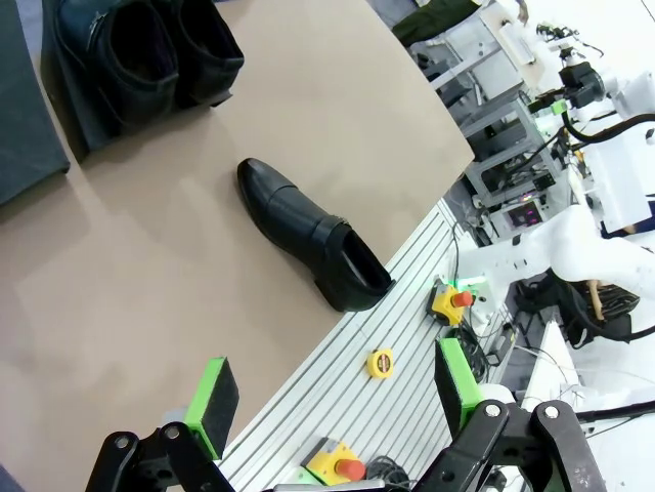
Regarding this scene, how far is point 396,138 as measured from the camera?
0.781 meters

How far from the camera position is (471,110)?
9.287ft

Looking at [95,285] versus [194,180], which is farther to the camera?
[194,180]

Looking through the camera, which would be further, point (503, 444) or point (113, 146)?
point (113, 146)

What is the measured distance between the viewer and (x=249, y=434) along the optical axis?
0.560 m

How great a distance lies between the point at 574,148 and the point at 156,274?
9.666 feet

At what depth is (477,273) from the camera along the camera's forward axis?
3.096 ft

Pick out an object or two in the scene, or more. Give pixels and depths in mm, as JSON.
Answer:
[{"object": "loose shoe", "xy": [312, 235], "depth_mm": 481}]

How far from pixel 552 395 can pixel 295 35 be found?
1306 mm

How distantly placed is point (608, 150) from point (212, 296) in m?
3.090

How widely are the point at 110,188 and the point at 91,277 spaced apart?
0.114 m

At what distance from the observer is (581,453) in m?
0.069

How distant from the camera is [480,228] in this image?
109.04 inches

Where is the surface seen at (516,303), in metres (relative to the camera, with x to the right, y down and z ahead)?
(1.514, 0.417, 2.736)

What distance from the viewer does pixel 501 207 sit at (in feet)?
9.053

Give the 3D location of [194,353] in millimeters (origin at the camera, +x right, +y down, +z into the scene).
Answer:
(-161, 121, 417)

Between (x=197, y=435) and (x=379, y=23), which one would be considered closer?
(x=197, y=435)

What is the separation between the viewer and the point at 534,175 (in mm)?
2460
